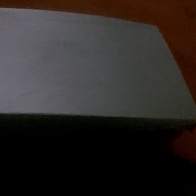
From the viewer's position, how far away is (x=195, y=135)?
22.27 inches

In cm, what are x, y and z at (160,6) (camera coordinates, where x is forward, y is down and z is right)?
(92.6, -35.3, 25.7)

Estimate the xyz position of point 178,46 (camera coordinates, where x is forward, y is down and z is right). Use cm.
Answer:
(77.6, -16.5, 26.5)

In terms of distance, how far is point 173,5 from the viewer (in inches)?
38.49

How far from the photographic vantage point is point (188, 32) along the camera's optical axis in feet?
2.838

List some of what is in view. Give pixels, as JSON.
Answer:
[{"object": "flat pale grey box", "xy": [73, 66]}]

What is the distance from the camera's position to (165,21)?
860mm

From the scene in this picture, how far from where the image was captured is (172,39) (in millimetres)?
796

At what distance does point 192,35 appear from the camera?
0.860 m

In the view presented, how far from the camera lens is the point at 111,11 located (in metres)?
0.797

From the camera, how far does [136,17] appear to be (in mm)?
812
